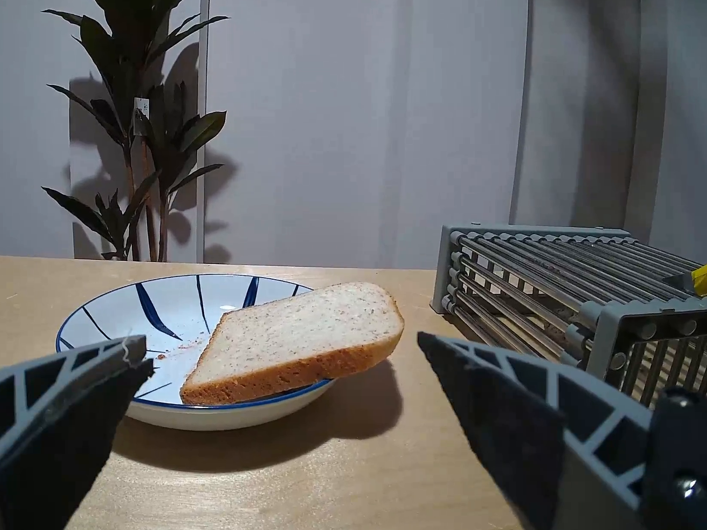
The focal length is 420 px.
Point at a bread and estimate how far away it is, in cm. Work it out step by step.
Pixel: (331, 331)
Endpoints: (195, 367), (400, 314)
Size in pixels = √((400 − 195)² + (367 − 314)²) = 212 px
Real size ≈ 13.2 cm
Distance from the camera = focal length × real size ÷ size in pixels = 420 × 13.2 ÷ 212 = 26.2 cm
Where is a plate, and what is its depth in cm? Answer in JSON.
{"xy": [178, 311], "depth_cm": 35.4}
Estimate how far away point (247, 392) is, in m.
0.224
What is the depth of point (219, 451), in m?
0.214
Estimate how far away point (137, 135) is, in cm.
139.0
